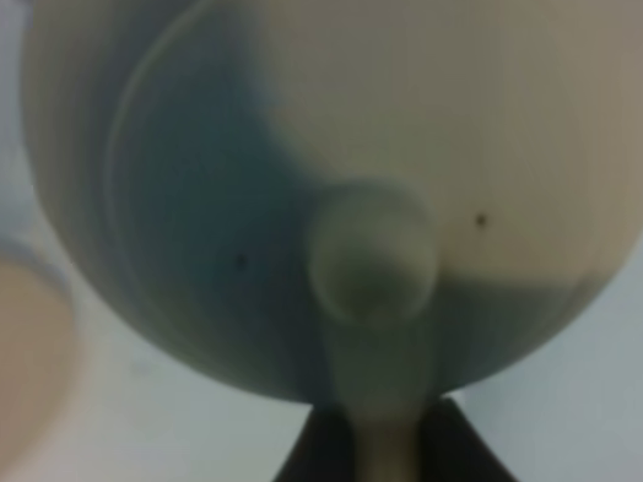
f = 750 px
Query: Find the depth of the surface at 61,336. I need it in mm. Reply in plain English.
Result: Relative to the camera, the surface at 61,336 sits at a depth of 286 mm.
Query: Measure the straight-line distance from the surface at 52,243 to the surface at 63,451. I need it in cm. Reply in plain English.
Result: The 3D distance between the surface at 52,243 and the surface at 63,451 comes to 10.2 cm.
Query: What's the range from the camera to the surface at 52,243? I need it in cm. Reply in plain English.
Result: The surface at 52,243 sits 26.2 cm from the camera.
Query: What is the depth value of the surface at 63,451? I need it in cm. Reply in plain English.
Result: Seen from the camera, the surface at 63,451 lies at a depth of 31.5 cm.
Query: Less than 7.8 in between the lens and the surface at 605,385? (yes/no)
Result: no
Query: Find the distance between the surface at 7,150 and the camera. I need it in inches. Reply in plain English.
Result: In camera coordinates, the surface at 7,150 has a depth of 9.3 in.
